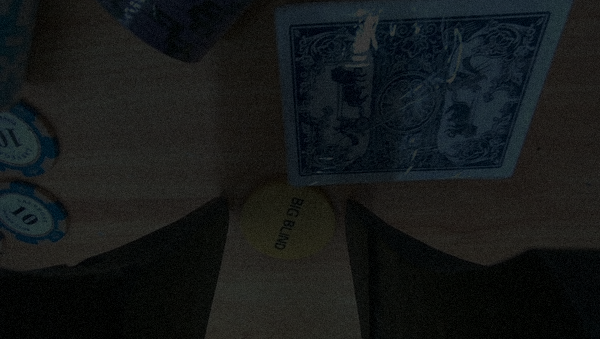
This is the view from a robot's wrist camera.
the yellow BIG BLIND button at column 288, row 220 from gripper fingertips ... 8 millimetres.
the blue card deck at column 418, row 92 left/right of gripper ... Right.
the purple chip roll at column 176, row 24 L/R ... Left.
